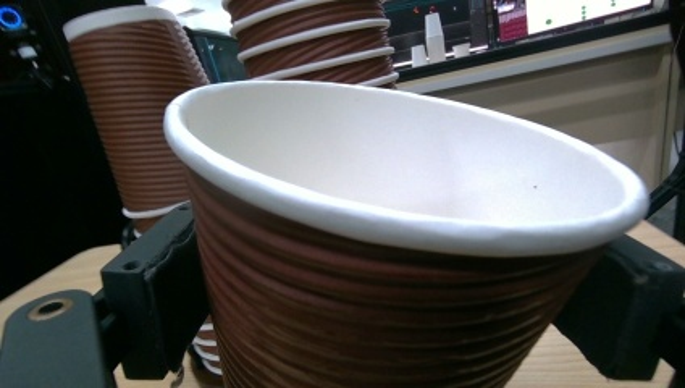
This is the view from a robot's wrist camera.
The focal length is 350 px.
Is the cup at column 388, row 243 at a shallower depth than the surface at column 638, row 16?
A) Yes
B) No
A
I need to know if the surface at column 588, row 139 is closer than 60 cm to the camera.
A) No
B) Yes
A
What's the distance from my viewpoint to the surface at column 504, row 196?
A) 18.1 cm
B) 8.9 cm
B
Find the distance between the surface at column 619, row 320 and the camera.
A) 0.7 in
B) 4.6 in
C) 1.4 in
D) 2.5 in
D
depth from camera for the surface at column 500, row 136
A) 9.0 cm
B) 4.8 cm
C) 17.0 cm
A
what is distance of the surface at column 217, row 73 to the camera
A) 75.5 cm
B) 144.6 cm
B
